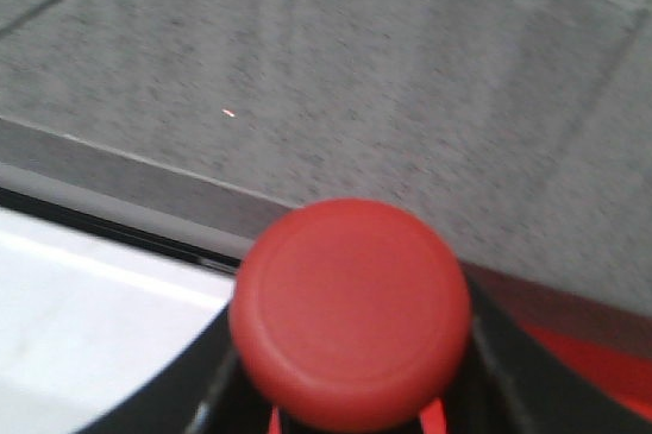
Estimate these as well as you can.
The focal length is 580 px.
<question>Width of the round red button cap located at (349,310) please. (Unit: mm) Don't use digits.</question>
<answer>Thirty-four millimetres.</answer>
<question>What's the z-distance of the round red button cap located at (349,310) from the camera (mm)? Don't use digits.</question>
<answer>Eighty-one millimetres.</answer>
